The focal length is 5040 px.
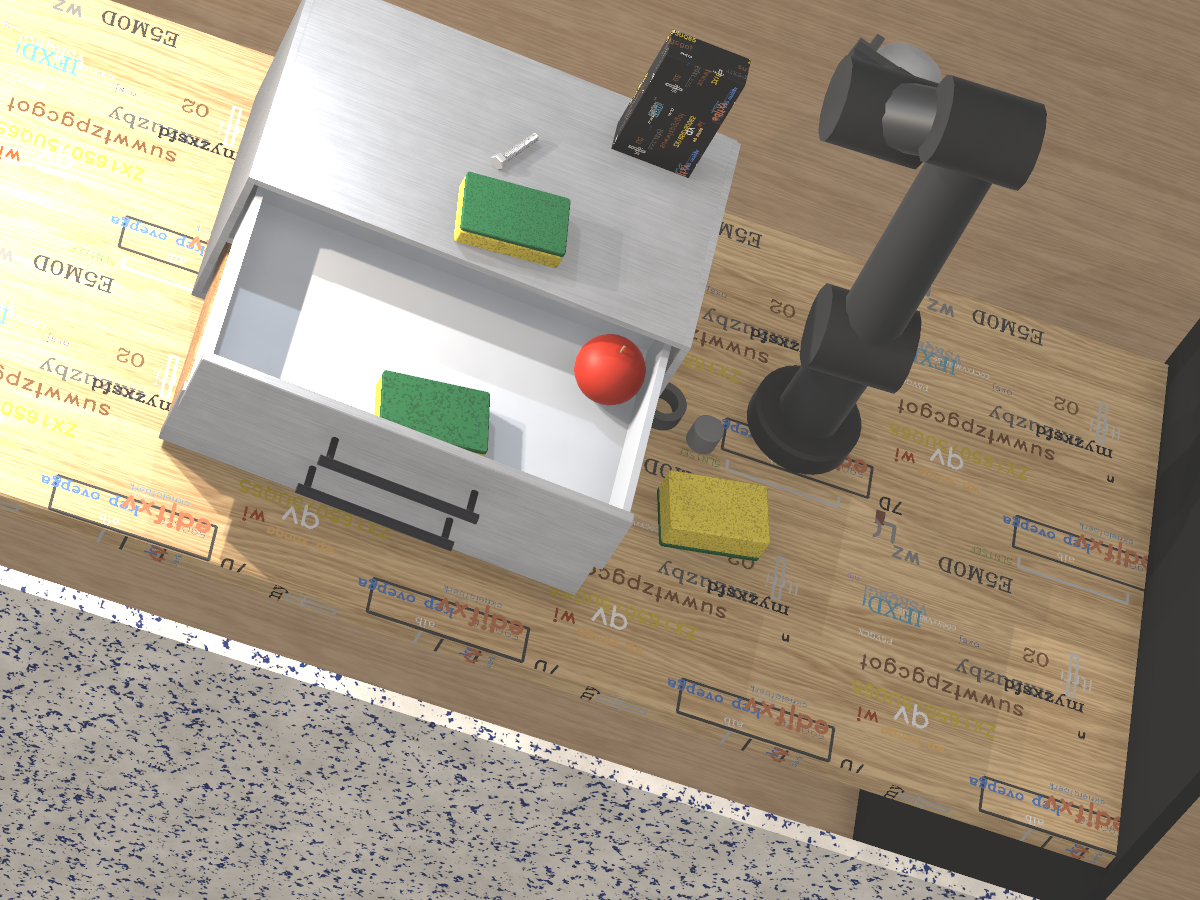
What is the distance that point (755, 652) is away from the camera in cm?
523.6

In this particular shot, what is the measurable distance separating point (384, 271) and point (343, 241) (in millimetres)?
53

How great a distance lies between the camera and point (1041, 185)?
6.96 meters

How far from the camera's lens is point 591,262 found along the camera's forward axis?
5.15 meters

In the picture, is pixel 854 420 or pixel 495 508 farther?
pixel 854 420

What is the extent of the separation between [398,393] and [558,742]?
1213 mm

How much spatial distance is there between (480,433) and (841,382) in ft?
1.39

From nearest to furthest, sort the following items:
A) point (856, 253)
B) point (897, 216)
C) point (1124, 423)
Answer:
point (897, 216), point (1124, 423), point (856, 253)

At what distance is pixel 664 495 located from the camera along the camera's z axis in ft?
17.31

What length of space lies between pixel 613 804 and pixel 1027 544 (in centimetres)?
70.2

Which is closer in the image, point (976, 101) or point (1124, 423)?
point (976, 101)

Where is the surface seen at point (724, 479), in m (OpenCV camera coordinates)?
(0.131, 0.031, 5.291)

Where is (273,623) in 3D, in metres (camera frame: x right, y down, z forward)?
(-0.399, 0.212, 6.158)

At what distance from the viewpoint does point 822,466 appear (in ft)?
17.61

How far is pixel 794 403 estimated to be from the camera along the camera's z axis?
17.518 ft

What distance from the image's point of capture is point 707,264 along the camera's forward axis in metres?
5.20

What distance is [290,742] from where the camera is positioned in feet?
16.23

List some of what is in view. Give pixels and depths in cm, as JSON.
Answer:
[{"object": "sponge", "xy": [512, 219], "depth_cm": 511.1}, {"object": "bowl", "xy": [912, 60], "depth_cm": 535.7}]
